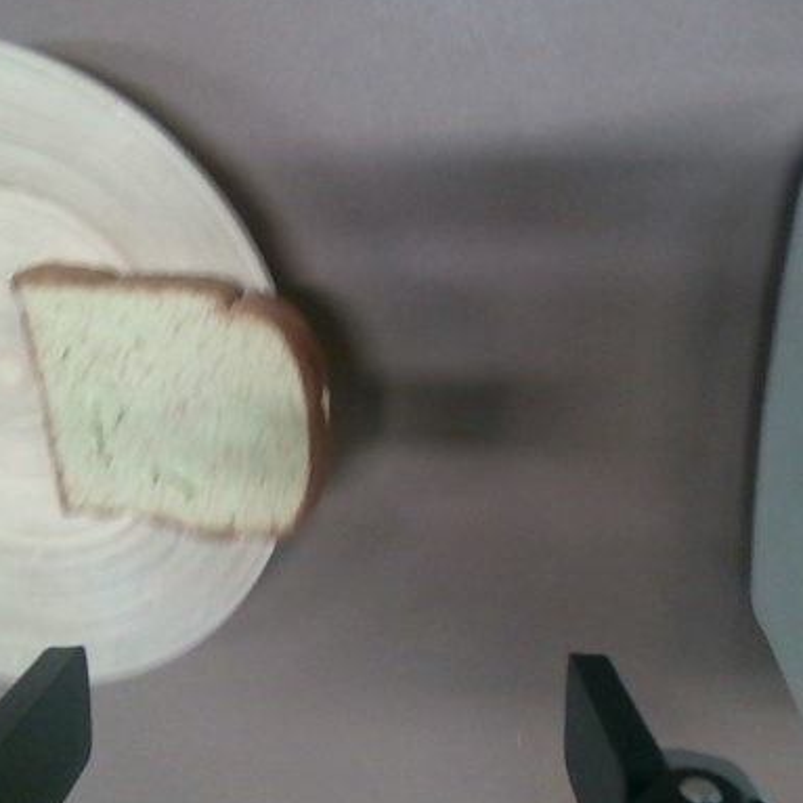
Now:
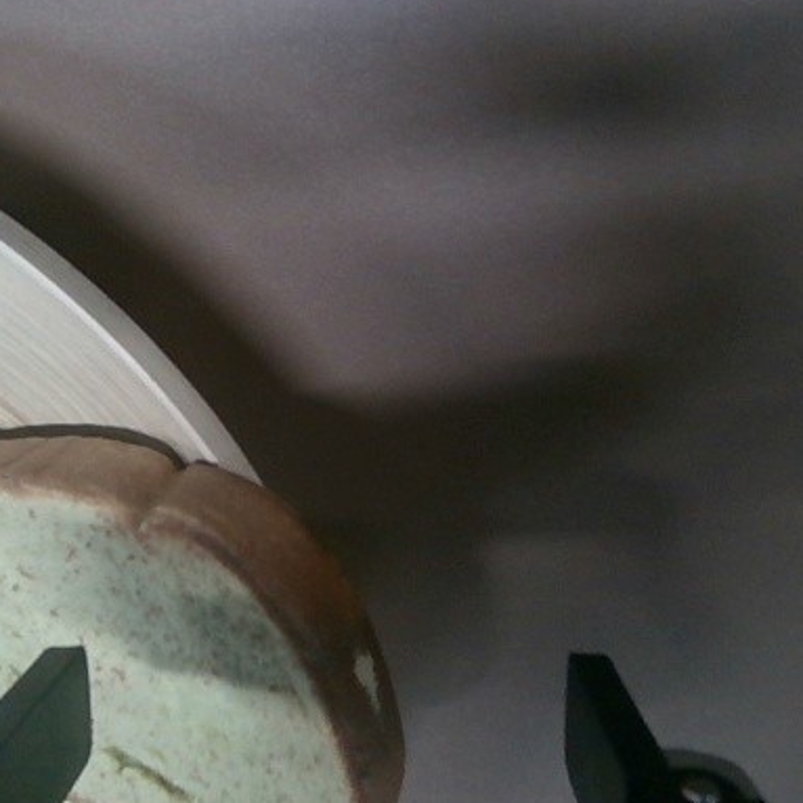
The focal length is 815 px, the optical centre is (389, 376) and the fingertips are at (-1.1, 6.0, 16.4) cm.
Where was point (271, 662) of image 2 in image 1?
[282, 386]
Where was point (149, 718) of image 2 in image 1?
[191, 436]
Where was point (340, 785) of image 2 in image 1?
[304, 455]
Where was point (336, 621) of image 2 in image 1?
[317, 378]
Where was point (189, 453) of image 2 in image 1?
[249, 290]
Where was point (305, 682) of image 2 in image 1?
[300, 394]
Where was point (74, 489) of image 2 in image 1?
[195, 288]
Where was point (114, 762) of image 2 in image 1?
[153, 477]
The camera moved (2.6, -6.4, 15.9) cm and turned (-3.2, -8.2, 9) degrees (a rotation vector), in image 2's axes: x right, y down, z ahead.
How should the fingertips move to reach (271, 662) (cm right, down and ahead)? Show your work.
Match in image 1: (282, 386)
Lens distortion: small
With the camera's turn undone = (282, 386) rotated by (3.2, 8.2, -9) degrees = (398, 348)
Disparity in y = 348 - 662 = -314 px
Pixels from centre = 348 - 376 = -28 px
Depth = (focal length * move down - pixels from centre * move ahead) / disparity = (815 * (-6.4) - (-28) * 15.9) / (-314) = (-5216 - (-445.2)) / (-314) = -4770.8 / (-314) = 15.2 cm
Right of the camera = (x - centre x) * depth / focal length = (271 - 389) * 15.2 / 815 = -2.2 cm
Down from the camera = (y - centre y) * depth / focal length = (662 - 376) * 15.2 / 815 = 5.3 cm
Offset = (right, down, depth) - fingertips = (-2.2, 5.3, 15.2) - (-1.1, 6.0, 16.4) = (-1.1, -0.7, -1.2) cm
If I closed now, would that point be between the fingertips? yes
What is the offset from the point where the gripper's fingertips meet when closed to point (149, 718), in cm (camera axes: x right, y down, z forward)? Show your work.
Match in image 1: (191, 436)
Lens distortion: small
With the camera's turn undone = (191, 436) rotated by (3.2, 8.2, -9) degrees = (319, 410)
Disparity in y = 410 - 718 = -308 px
Pixels from centre = 410 - 376 = 34 px
Depth = (focal length * move down - pixels from centre * move ahead) / disparity = (815 * (-6.4) - 34 * 15.9) / (-308) = (-5216 - 540.6) / (-308) = -5756.6 / (-308) = 18.7 cm
Right of the camera = (x - centre x) * depth / focal length = (149 - 389) * 18.7 / 815 = -5.5 cm
Down from the camera = (y - centre y) * depth / focal length = (718 - 376) * 18.7 / 815 = 7.8 cm
Offset = (right, down, depth) - fingertips = (-5.5, 7.8, 18.7) - (-1.1, 6.0, 16.4) = (-4.4, 1.8, 2.3) cm
If I closed now, would that point be between the fingertips? no
